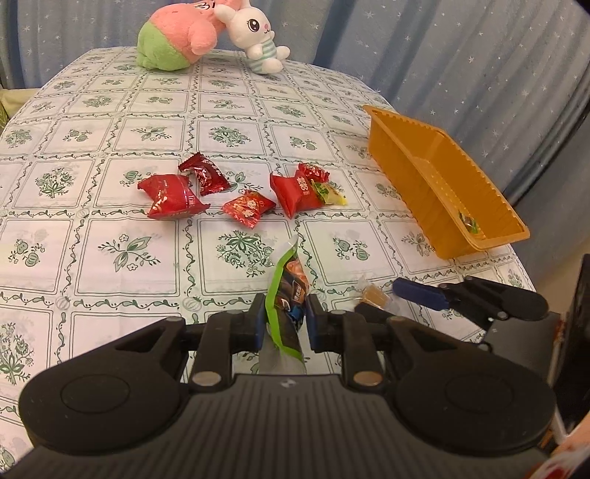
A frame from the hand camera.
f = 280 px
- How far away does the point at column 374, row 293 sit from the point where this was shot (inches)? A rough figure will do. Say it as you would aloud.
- nine inches
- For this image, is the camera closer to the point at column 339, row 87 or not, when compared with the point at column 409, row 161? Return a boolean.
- false
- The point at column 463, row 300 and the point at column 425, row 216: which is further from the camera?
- the point at column 425, row 216
